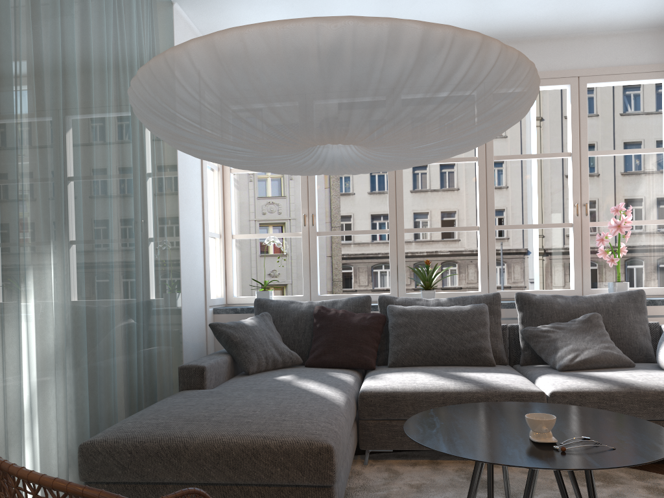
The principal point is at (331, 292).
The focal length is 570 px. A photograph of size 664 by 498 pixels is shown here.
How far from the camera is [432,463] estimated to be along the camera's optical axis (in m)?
3.02

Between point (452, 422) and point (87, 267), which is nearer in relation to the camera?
point (452, 422)

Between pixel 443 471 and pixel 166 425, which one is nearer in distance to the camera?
pixel 166 425

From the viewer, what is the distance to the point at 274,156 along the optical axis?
84.2 inches

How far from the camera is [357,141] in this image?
1.92 m

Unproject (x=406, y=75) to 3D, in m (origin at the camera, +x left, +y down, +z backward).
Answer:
(-0.20, -0.59, -1.56)

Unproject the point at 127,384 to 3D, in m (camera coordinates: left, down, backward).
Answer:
(1.05, 0.47, -2.93)

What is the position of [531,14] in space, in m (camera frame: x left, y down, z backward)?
(-1.37, -1.91, -3.95)

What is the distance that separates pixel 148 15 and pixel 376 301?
2.49m

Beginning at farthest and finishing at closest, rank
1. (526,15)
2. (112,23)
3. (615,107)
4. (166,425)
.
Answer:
(615,107) → (526,15) → (112,23) → (166,425)

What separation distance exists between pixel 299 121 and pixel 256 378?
1.87 m

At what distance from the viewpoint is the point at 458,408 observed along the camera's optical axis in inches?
88.0

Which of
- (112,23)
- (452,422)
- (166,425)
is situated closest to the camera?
(452,422)

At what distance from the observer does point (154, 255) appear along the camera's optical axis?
3286mm

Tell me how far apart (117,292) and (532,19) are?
3.34 meters

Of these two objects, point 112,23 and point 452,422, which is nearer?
point 452,422

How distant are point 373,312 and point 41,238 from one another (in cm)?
243

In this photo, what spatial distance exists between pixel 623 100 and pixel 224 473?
55.2 meters

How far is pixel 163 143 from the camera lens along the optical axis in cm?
346

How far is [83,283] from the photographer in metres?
2.54

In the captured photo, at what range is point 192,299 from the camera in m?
3.89

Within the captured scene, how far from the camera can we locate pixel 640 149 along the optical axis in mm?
4258

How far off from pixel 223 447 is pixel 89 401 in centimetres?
86
